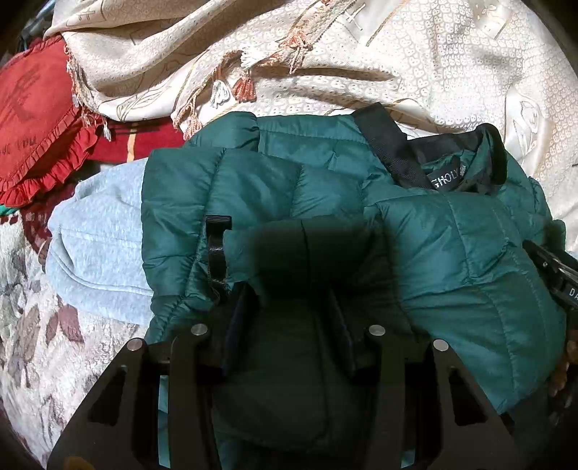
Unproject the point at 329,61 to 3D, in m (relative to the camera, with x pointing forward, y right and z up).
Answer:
(0.147, 0.038, 0.154)

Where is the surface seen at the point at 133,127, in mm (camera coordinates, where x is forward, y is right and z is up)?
(219, -205, 148)

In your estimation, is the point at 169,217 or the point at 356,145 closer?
the point at 169,217

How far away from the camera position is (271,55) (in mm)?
146

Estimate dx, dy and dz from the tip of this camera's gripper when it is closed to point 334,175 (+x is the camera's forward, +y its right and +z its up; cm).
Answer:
(0.6, 3.1, 7.4)

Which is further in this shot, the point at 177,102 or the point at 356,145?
the point at 177,102

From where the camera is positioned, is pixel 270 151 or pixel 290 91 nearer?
pixel 270 151

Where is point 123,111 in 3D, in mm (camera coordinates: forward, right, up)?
(185, -202, 155)

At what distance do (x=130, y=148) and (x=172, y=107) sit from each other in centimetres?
9.8

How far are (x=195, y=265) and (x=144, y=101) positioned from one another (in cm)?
23.0

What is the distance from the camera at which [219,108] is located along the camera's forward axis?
186 millimetres

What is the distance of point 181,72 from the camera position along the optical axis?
18.1cm

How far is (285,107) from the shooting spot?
0.180m

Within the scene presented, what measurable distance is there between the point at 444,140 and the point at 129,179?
0.319 m

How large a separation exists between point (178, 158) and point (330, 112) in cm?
13.5

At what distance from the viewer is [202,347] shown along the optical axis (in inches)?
2.51

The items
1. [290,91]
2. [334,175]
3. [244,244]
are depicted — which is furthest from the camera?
[290,91]

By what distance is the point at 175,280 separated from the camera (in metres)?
0.101

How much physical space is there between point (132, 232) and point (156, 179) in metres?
0.076

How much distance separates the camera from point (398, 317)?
0.303 feet

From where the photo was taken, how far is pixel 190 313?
0.313 feet

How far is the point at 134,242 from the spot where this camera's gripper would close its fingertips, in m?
0.137

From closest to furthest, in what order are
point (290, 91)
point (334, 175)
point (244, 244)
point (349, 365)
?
point (349, 365), point (244, 244), point (334, 175), point (290, 91)

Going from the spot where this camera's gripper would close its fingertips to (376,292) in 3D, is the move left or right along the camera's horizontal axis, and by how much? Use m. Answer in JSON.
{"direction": "right", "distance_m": 0.045}

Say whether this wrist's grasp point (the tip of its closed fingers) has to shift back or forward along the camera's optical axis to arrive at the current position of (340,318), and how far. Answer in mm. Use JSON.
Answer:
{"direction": "back", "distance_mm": 50}

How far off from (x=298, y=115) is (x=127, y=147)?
0.238 metres

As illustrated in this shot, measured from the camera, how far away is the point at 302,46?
0.141m
